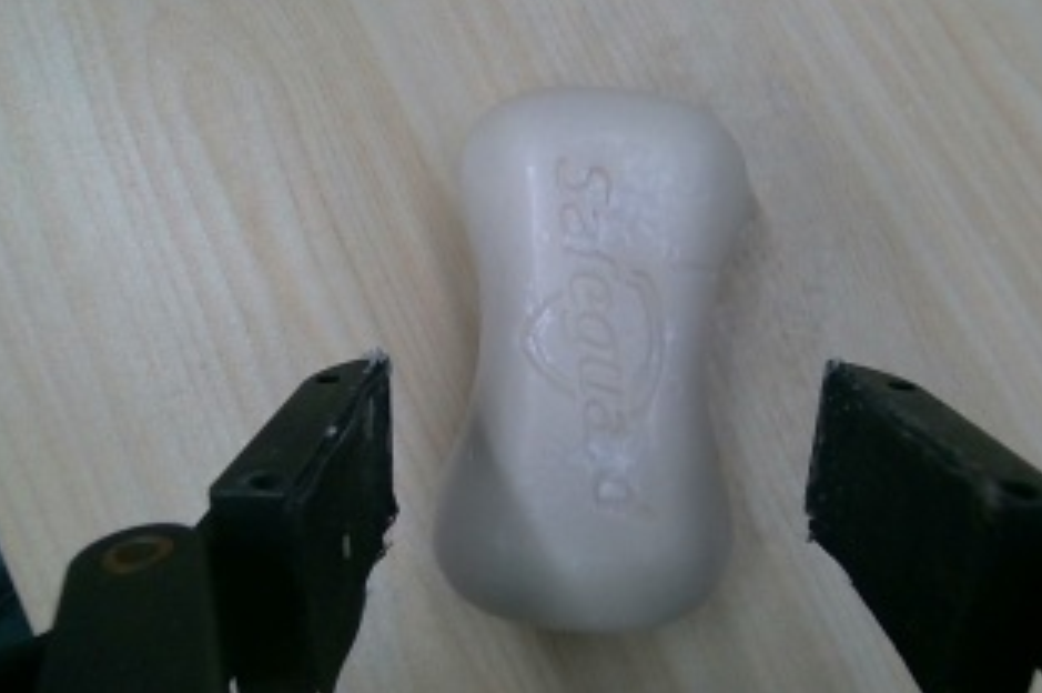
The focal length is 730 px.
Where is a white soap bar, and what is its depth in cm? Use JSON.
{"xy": [607, 198], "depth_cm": 11.7}
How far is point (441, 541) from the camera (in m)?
0.121
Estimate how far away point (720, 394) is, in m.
0.149
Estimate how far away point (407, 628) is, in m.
0.142
